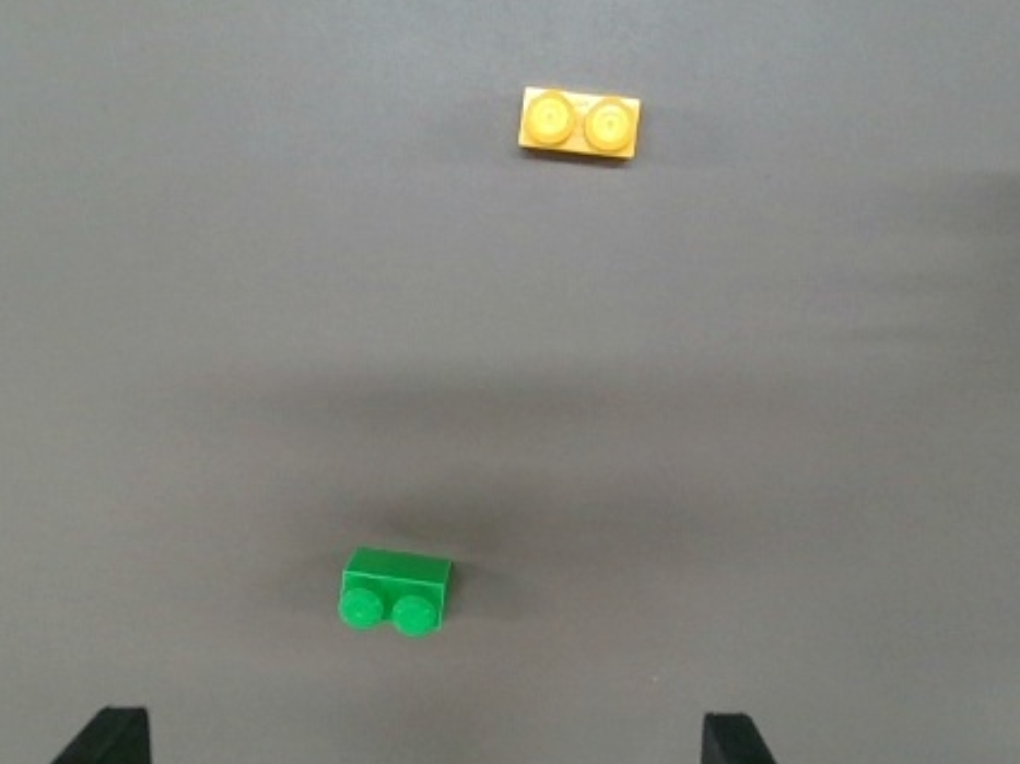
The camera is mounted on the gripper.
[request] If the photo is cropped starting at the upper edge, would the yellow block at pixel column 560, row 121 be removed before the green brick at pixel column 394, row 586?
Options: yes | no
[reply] yes
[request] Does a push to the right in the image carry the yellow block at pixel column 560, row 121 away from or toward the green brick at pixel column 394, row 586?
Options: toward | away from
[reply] away from
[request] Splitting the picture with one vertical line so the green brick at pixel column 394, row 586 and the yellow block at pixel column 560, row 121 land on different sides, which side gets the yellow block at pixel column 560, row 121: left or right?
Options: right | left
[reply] right
